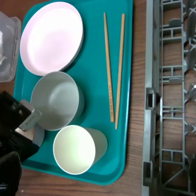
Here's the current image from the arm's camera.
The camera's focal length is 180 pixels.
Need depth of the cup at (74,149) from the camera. 11.4 in or so.
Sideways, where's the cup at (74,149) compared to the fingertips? Roughly 2.0 in left for the cup at (74,149).
